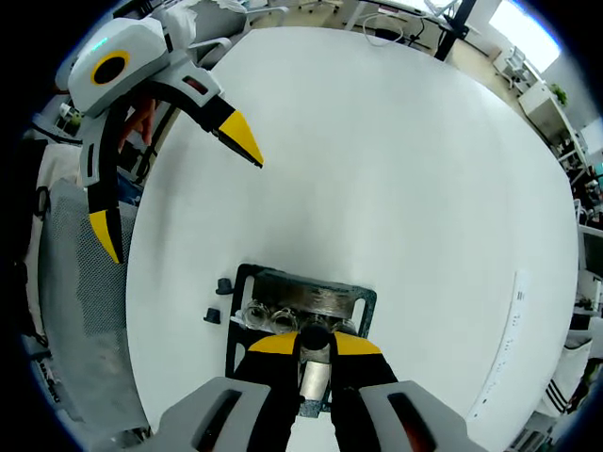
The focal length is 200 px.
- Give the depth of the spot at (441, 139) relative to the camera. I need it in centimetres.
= 21.0
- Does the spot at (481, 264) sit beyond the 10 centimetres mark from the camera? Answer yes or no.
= yes
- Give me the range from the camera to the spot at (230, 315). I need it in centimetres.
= 18.0
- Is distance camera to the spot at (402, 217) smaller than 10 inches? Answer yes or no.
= yes
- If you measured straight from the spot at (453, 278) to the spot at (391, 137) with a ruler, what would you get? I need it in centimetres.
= 18.6
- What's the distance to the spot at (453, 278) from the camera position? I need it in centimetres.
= 18.7
